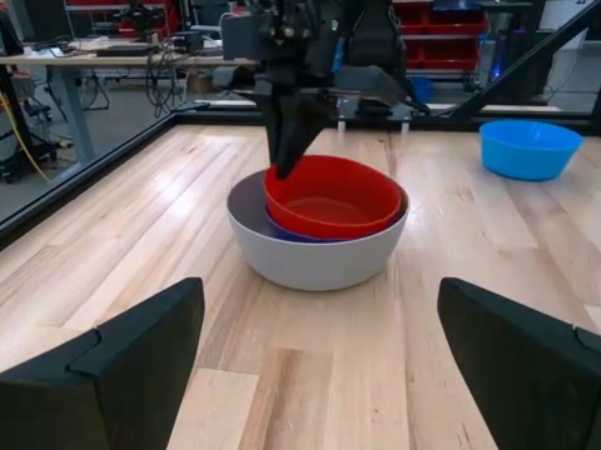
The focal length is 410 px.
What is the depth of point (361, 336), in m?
0.296
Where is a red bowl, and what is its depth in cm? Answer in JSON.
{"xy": [336, 199], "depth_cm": 39.5}
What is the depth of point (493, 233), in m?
0.413
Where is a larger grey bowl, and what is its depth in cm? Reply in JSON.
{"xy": [314, 265], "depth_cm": 31.1}
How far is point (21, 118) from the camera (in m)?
2.406
